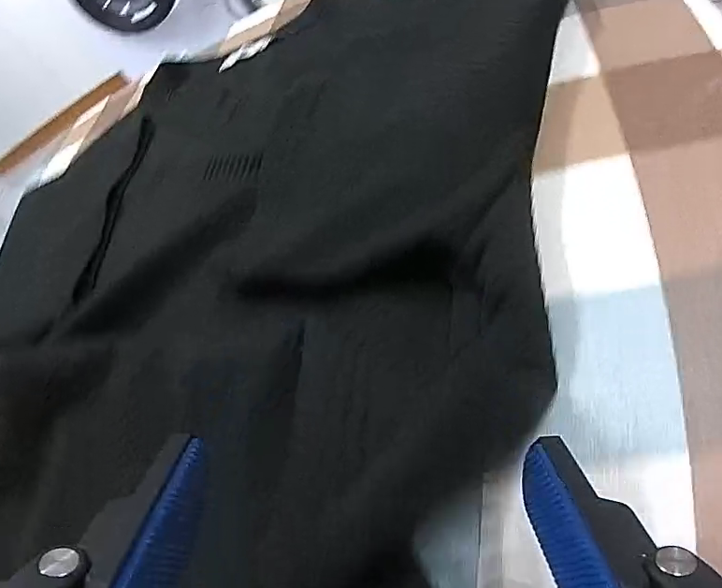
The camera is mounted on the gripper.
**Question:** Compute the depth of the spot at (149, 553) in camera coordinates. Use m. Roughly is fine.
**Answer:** 0.08 m

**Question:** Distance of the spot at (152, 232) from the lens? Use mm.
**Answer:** 372 mm

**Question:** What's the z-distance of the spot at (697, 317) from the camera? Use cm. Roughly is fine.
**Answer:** 18 cm

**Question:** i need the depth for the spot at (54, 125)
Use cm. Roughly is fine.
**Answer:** 258 cm

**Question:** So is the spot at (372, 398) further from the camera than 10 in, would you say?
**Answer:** no

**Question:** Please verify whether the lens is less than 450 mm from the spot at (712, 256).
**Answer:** yes

